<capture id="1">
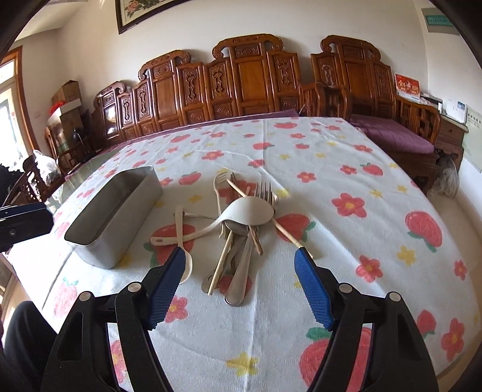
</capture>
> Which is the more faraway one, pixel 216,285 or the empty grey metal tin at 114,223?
The empty grey metal tin at 114,223.
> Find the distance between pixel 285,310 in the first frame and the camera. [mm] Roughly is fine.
151 millimeters.
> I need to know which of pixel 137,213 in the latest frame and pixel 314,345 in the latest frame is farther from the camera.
That's pixel 137,213 in the latest frame.
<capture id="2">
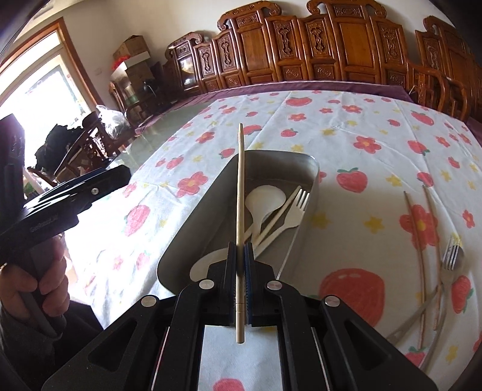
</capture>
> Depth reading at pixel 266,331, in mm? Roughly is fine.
It's about 150 millimeters away.
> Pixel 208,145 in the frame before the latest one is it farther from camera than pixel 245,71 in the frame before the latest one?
No.
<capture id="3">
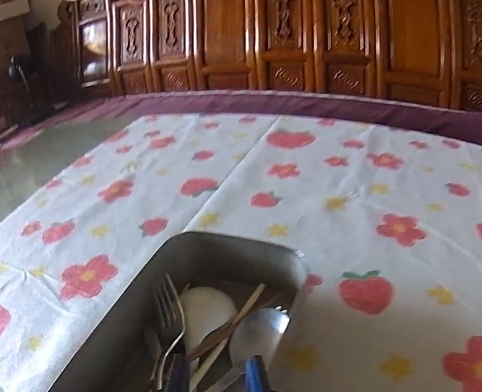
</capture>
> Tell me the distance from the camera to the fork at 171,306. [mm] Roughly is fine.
Somewhere near 292 millimeters.
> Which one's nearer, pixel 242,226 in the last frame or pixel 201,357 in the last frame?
Pixel 201,357 in the last frame is closest.
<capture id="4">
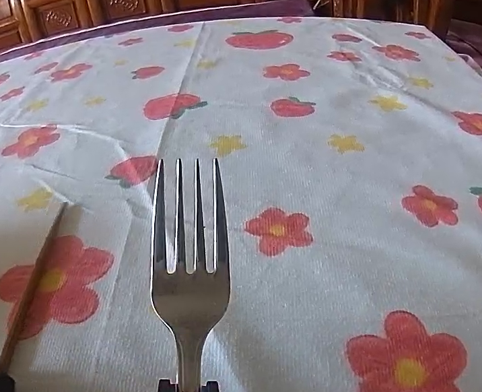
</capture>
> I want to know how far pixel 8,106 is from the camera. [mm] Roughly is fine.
Around 415 millimeters.
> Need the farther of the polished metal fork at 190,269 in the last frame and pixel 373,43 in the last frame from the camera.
The farther one is pixel 373,43 in the last frame.
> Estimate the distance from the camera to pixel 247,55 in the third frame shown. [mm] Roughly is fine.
The camera is 1324 millimeters from pixel 247,55 in the third frame shown.
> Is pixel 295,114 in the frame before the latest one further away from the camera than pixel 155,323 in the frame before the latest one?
Yes.
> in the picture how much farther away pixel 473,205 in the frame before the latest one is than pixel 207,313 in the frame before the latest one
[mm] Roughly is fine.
Something like 133 millimeters.
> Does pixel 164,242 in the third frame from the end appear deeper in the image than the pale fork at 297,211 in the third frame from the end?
Yes.
